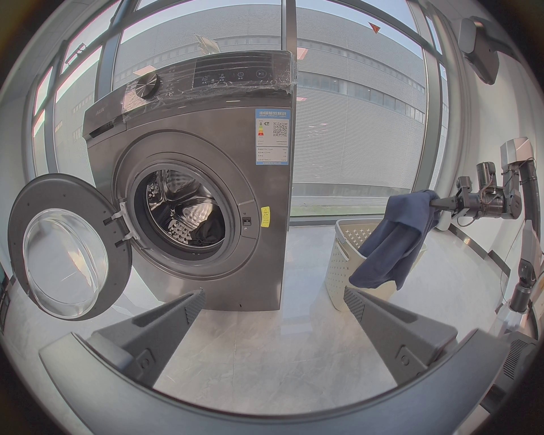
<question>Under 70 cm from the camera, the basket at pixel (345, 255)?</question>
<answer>Yep</answer>
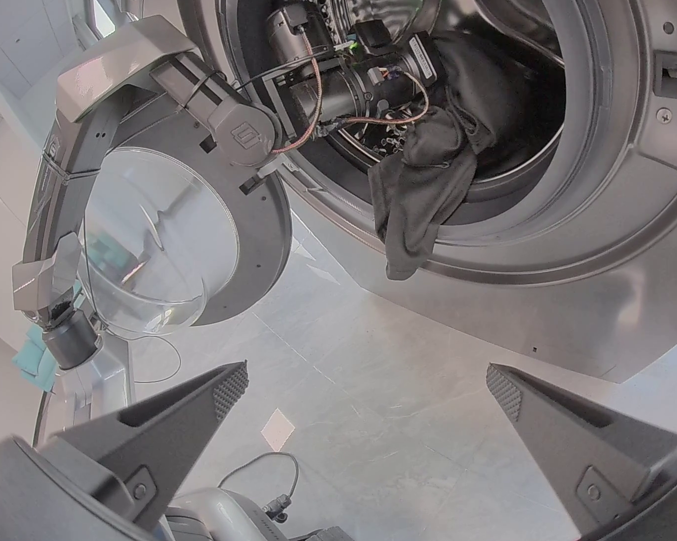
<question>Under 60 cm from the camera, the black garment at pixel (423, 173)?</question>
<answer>Yep</answer>
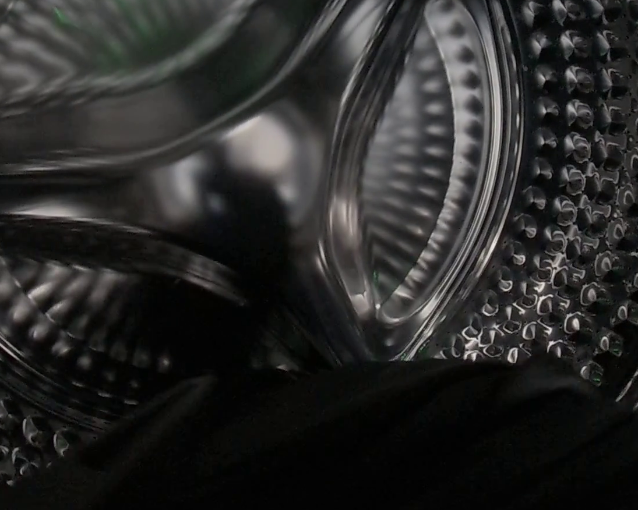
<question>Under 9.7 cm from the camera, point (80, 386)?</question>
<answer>Nope</answer>
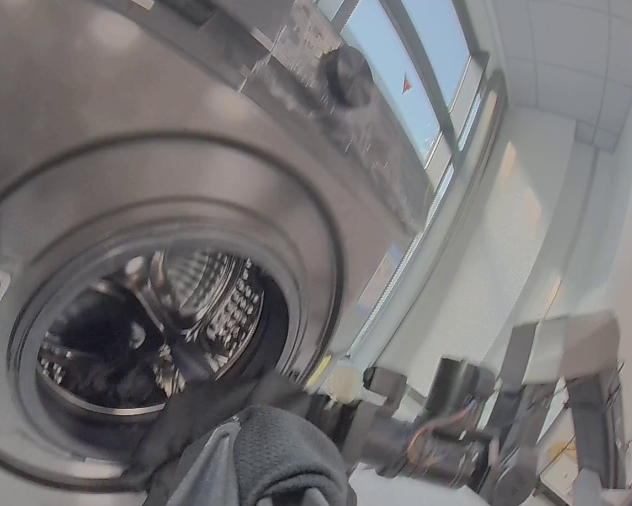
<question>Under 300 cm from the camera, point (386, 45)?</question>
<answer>Yep</answer>
